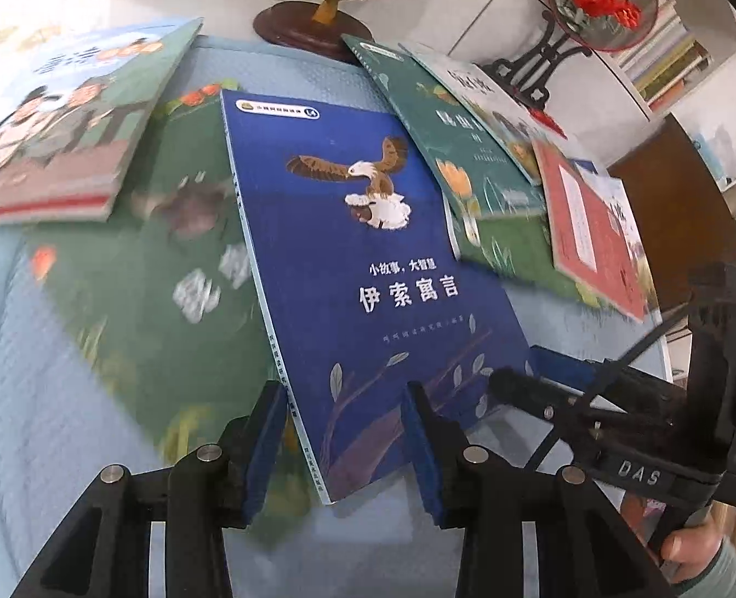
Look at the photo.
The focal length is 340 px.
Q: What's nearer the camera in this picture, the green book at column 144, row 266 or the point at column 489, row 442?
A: green book at column 144, row 266
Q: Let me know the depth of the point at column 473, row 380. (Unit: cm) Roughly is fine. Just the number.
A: 18
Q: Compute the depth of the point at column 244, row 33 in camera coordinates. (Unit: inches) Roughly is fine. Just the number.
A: 9
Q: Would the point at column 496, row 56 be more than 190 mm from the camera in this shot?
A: yes
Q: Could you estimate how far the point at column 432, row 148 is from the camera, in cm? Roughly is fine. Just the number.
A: 23
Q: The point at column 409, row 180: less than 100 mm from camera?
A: no
